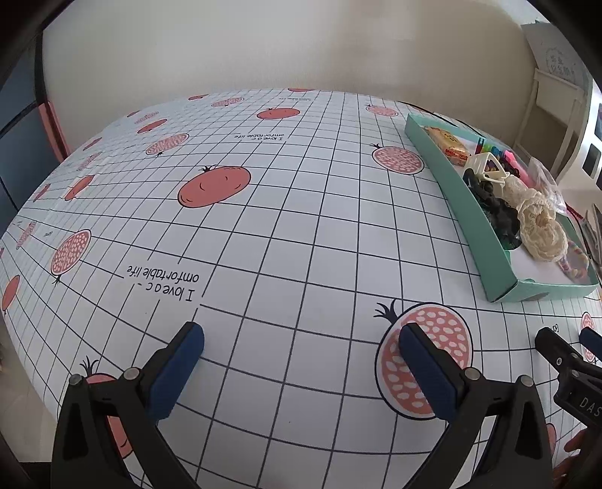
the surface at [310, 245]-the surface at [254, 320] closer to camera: The surface at [254, 320]
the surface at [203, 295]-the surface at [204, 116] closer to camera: The surface at [203, 295]
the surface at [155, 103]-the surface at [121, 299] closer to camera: The surface at [121, 299]
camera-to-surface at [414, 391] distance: 9 centimeters
